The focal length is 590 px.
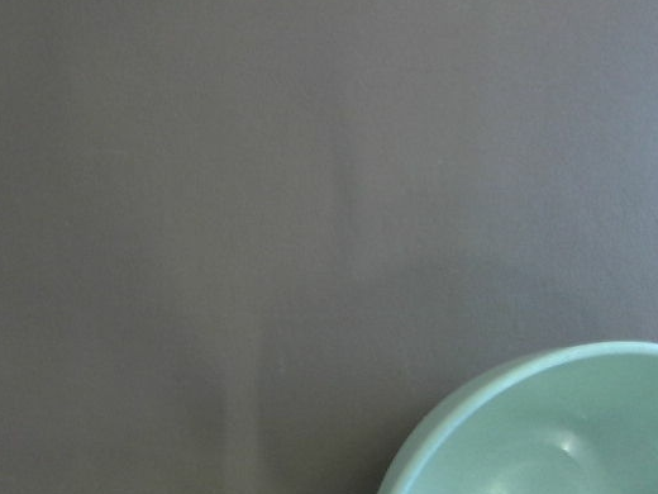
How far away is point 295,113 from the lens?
19.6cm

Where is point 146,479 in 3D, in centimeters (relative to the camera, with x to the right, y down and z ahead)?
(-5.8, 7.4, 18.5)

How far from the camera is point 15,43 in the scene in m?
0.185

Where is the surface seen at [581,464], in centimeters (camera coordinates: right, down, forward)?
(8.5, 7.3, 19.3)

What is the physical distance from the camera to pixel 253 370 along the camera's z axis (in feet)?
0.627

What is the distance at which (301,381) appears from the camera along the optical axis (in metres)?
0.193

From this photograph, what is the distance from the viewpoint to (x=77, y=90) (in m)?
0.187

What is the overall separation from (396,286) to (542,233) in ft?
0.183

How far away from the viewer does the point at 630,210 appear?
0.212m

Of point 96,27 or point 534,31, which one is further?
point 534,31

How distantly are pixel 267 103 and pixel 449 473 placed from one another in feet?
0.438

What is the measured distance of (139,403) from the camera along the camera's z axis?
0.186 meters

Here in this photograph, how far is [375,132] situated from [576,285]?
90 mm

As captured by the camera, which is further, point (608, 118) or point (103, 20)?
point (608, 118)

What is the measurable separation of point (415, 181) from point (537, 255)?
0.051 m

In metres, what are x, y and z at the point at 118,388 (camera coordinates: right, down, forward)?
(-0.066, 0.045, 0.185)

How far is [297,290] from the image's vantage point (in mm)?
194

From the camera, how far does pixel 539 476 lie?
0.193 metres

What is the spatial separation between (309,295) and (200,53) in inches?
3.38

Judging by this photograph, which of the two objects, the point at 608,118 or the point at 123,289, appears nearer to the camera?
the point at 123,289

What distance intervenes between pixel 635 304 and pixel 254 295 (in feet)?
0.447
